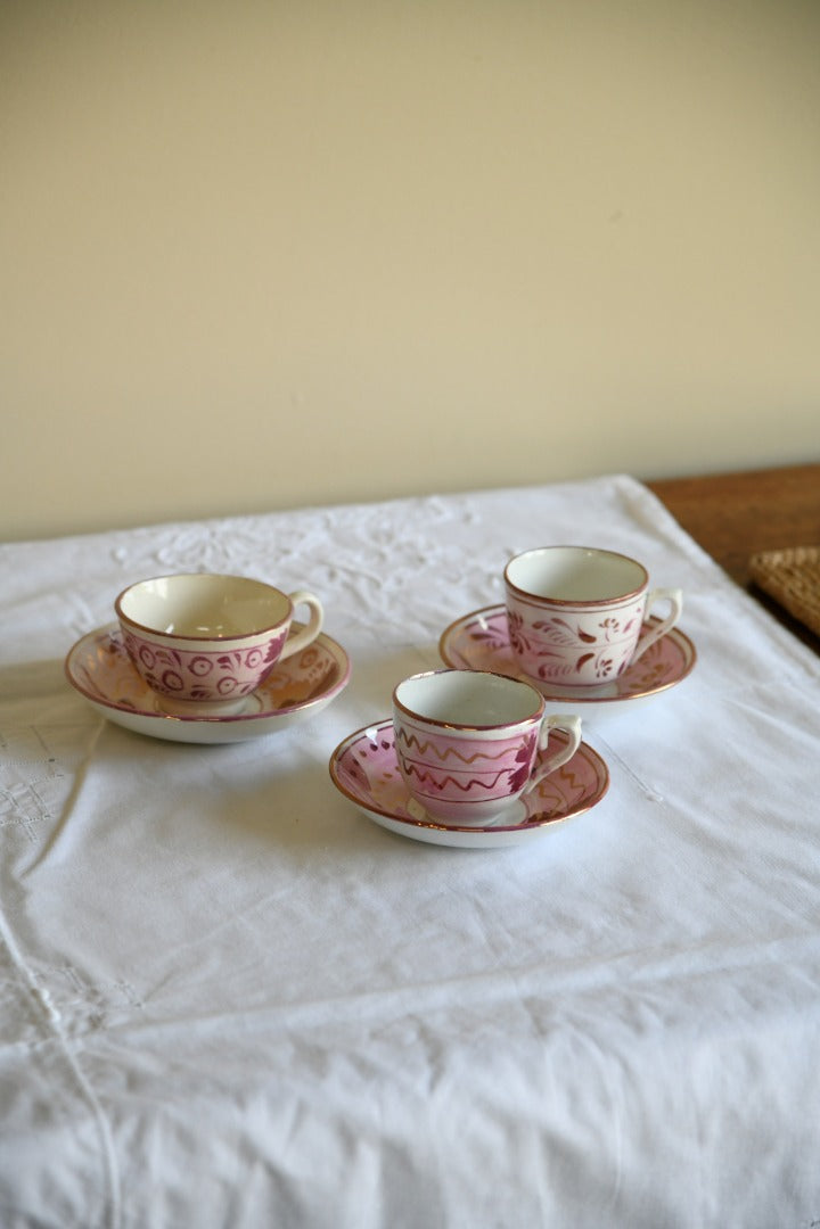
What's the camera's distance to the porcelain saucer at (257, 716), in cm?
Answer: About 101.9 centimeters.
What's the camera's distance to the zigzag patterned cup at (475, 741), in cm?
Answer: About 92.3 centimeters.
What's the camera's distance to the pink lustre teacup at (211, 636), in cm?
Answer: About 106.0 centimeters.
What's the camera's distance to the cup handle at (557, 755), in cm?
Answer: About 97.0 centimeters.
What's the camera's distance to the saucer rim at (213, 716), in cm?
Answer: About 104.1 centimeters.
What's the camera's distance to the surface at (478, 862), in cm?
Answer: About 94.0 centimeters.
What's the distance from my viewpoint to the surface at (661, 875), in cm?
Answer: About 93.8 centimeters.
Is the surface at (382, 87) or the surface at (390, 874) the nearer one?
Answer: The surface at (390, 874).
